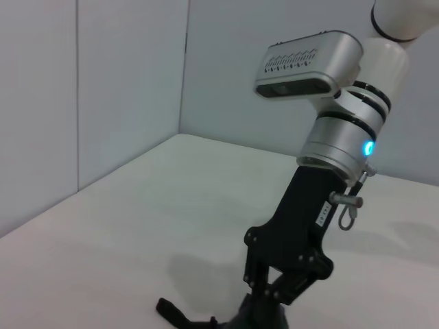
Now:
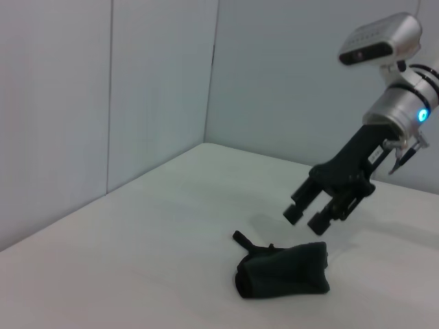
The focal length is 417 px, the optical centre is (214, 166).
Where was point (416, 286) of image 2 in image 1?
[394, 273]
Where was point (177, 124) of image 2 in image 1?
[149, 115]
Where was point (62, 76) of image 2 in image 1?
[23, 70]
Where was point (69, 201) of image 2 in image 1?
[37, 201]
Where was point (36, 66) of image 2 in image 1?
out of view
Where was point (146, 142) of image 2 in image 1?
[117, 135]
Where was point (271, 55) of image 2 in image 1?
[244, 41]
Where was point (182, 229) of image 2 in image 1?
[158, 225]
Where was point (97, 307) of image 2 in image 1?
[71, 314]
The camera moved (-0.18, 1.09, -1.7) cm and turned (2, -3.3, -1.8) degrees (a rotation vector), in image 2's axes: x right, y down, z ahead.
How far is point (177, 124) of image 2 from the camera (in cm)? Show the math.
Match in image 1: (149, 115)
Lens distortion: small
Without the rotation = (149, 115) rotated by (-2, 3.3, 1.8) degrees = (175, 128)
Shift in y = 128 − 124 = 4 px, too small to triangulate
Depth by eye ≈ 85.1 cm
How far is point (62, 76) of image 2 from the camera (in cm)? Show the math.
Match in image 1: (23, 70)
Lens distortion: small
Without the rotation = (23, 70) rotated by (-2, 3.3, 1.8) degrees = (55, 82)
Shift in x = 55 − 62 = -7 px, too small to triangulate
Depth by eye ≈ 52.4 cm
